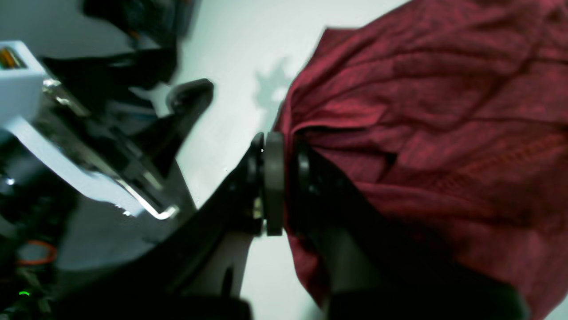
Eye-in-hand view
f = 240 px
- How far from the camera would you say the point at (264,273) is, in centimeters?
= 25.2
